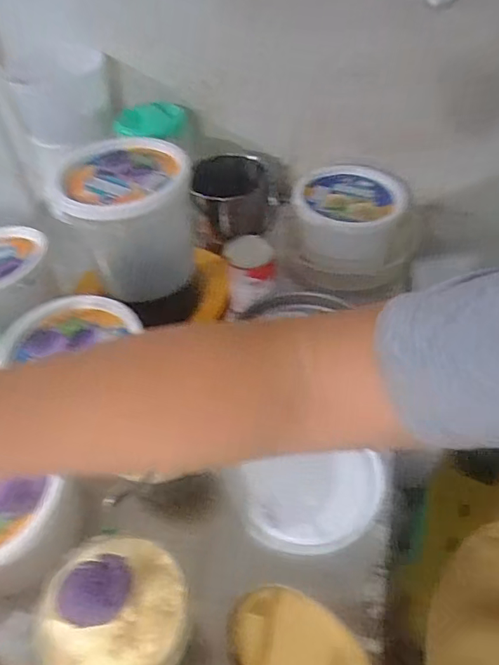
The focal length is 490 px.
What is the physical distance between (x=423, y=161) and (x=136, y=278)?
69.7 cm

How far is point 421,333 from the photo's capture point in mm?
221

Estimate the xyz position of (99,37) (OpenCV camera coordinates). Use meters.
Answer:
(-0.274, -0.538, 0.899)

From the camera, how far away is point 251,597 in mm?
472

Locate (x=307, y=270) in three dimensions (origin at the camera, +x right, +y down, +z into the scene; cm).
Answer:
(9.4, -10.0, 79.9)

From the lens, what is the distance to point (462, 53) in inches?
31.41

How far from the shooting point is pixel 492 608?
0.707 feet

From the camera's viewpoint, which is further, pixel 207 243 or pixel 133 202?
pixel 207 243

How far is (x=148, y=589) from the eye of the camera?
1.328 ft

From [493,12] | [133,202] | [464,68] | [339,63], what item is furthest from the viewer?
[339,63]

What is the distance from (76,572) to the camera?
37.6 centimetres

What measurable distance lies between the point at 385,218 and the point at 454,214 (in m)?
0.27

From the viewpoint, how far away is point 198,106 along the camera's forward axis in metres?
0.99

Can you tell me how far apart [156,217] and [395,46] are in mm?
499

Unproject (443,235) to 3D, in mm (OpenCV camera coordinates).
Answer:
(388, -194, 987)

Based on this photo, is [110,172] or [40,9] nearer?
[110,172]

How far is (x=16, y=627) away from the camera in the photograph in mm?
504

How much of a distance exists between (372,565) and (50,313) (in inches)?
19.28

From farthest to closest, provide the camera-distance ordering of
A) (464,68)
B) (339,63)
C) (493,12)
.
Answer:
(339,63) > (464,68) > (493,12)

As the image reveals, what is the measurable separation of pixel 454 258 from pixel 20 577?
2.995ft

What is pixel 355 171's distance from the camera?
88.0 centimetres

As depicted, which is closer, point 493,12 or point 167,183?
point 167,183

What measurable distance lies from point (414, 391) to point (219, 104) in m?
0.88
